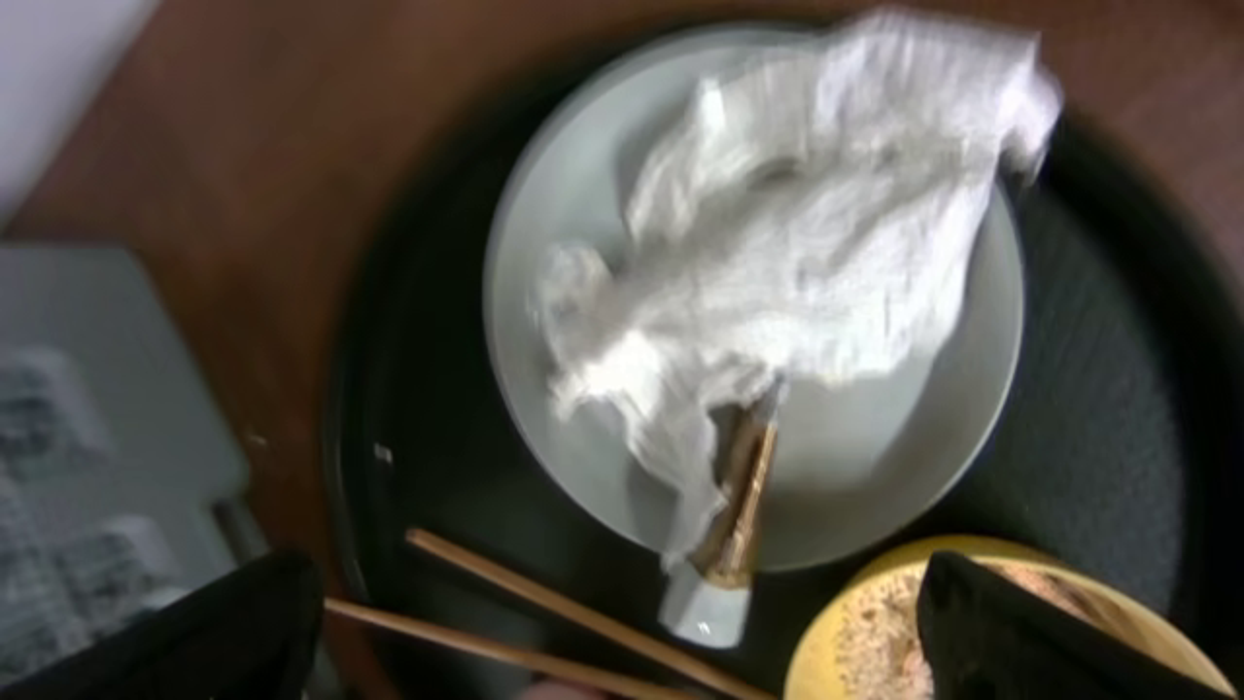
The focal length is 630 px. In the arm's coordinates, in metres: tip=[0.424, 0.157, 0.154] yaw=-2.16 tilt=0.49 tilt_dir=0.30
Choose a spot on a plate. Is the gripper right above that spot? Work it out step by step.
Plate: at (879, 444)
Spot straight below the gripper: (756, 415)
Offset right in the image: about 0.037 m
Offset up in the image: about -0.016 m
Image right, in the arm's axes = (cos(yaw), sin(yaw)) = (cos(-2.16), sin(-2.16)) = (-0.556, -0.831)
Image up, in the arm's axes = (-sin(yaw), cos(yaw)) = (0.831, -0.556)
Move = offset right * image right + offset up * image up = 0.037 * (-0.556, -0.831) + (-0.016) * (0.831, -0.556) = (-0.034, -0.022) m
New position = tip + move = (0.424, 0.157) + (-0.034, -0.022) = (0.390, 0.135) m
Length of the move = sqrt((-0.034)^2 + (-0.022)^2) = 0.040 m
Lined up (within 0.02 m)? 0.040 >= 0.02, so no
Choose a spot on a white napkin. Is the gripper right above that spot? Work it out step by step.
White napkin: at (809, 197)
Spot straight below the gripper: (756, 415)
Offset right in the image: about 0.013 m
Offset up in the image: about 0.067 m
Image right, in the arm's axes = (cos(yaw), sin(yaw)) = (cos(-2.16), sin(-2.16)) = (-0.556, -0.831)
Image up, in the arm's axes = (-sin(yaw), cos(yaw)) = (0.831, -0.556)
Move = offset right * image right + offset up * image up = 0.013 * (-0.556, -0.831) + 0.067 * (0.831, -0.556) = (0.048, -0.048) m
New position = tip + move = (0.424, 0.157) + (0.048, -0.048) = (0.472, 0.109) m
Length of the move = sqrt(0.048^2 + (-0.048)^2) = 0.068 m
Lined up (within 0.02 m)? 0.068 >= 0.02, so no
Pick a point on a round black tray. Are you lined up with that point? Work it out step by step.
Round black tray: at (1103, 483)
Spot straight below the gripper: (756, 415)
Offset right in the image: about 0.105 m
Offset up in the image: about -0.022 m
Image right, in the arm's axes = (cos(yaw), sin(yaw)) = (cos(-2.16), sin(-2.16)) = (-0.556, -0.831)
Image up, in the arm's axes = (-sin(yaw), cos(yaw)) = (0.831, -0.556)
Move = offset right * image right + offset up * image up = 0.105 * (-0.556, -0.831) + (-0.022) * (0.831, -0.556) = (-0.077, -0.075) m
New position = tip + move = (0.424, 0.157) + (-0.077, -0.075) = (0.347, 0.082) m
Length of the move = sqrt((-0.077)^2 + (-0.075)^2) = 0.107 m
Lined up (within 0.02 m)? 0.107 >= 0.02, so no
